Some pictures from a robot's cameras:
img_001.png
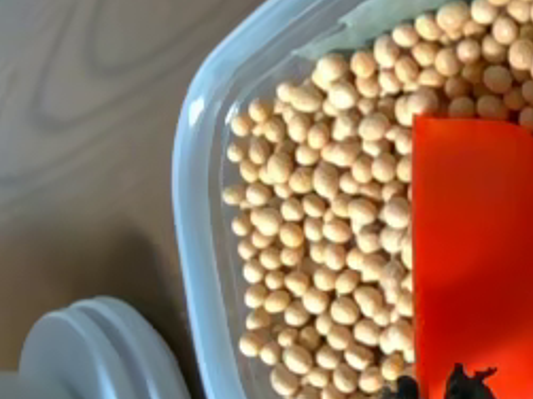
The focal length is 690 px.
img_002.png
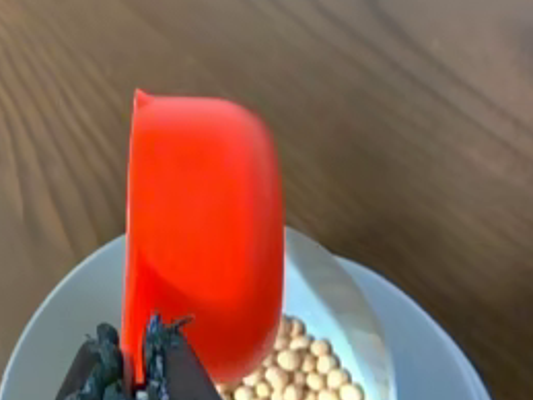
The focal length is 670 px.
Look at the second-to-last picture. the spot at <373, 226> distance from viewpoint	16.4 centimetres.
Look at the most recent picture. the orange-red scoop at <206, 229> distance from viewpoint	11.2 centimetres.
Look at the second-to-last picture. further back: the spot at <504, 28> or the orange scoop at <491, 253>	The spot at <504, 28>.
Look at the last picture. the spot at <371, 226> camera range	30.6 centimetres.
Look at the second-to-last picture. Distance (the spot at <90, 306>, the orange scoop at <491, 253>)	29.2 centimetres.
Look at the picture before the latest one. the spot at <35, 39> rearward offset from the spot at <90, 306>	11.4 centimetres.
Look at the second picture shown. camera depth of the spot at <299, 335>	23.3 centimetres.
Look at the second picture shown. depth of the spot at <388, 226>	30.4 centimetres.
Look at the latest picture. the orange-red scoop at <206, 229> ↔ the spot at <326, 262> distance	9.3 centimetres.
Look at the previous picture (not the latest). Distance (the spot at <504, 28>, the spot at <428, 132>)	3.2 centimetres.
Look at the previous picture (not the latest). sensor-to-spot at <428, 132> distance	12.6 centimetres.
